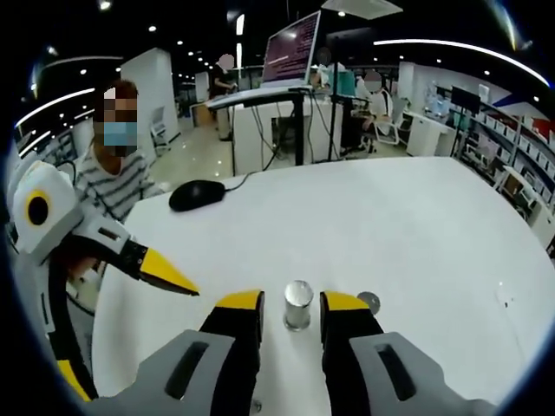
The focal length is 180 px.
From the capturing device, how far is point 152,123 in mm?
2321

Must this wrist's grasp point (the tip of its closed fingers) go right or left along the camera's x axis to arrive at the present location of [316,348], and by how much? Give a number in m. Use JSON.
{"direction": "right", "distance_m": 0.024}

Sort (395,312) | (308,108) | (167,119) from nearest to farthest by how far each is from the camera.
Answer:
(395,312), (308,108), (167,119)

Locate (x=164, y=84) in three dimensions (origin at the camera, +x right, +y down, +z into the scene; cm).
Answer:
(-257.2, -267.8, 251.1)

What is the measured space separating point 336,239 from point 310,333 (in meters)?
0.129

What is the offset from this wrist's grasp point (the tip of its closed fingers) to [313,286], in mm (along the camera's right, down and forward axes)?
(25, 19, 59)

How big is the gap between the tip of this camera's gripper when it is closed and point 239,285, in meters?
0.084

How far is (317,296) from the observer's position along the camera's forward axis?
0.574 ft

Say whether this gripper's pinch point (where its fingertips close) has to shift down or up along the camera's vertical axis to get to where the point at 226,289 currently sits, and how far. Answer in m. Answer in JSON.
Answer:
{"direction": "down", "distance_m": 0.023}

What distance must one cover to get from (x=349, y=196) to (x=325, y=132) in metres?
1.695

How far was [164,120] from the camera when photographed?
2822 millimetres

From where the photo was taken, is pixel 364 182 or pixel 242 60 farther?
pixel 242 60

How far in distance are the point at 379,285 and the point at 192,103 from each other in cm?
567.4

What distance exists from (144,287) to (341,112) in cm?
205.4

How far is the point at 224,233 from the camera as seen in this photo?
0.250 metres

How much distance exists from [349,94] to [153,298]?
1.842 meters

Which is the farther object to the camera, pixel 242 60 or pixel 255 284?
pixel 242 60

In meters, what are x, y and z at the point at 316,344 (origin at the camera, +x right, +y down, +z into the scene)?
(0.028, 0.121, 0.134)

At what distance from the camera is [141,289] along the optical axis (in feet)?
0.542

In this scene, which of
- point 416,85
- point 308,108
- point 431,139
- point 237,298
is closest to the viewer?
point 237,298

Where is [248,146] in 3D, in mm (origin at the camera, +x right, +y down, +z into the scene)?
(-380, -656, 1732)

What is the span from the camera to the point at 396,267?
19.4cm

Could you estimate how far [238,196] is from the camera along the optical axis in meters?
0.322

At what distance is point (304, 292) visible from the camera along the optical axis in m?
0.114

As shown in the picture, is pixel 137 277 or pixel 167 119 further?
pixel 167 119

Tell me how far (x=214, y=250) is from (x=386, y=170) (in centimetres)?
42.1

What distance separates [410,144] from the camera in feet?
8.769
